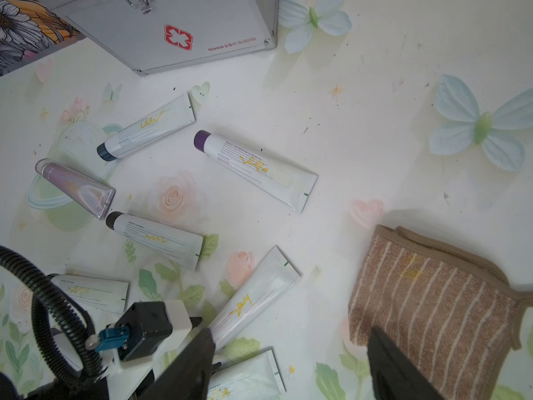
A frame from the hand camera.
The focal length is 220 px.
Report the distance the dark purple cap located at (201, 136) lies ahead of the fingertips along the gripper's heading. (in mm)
248 millimeters
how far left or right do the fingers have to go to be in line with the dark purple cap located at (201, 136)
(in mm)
125 millimeters to the left
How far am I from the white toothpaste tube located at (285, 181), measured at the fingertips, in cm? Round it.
21 centimeters
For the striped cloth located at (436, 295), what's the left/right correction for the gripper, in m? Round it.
0.14 meters to the right
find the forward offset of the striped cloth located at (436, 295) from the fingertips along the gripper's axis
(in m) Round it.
0.10 meters
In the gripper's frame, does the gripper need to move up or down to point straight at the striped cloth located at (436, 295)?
down
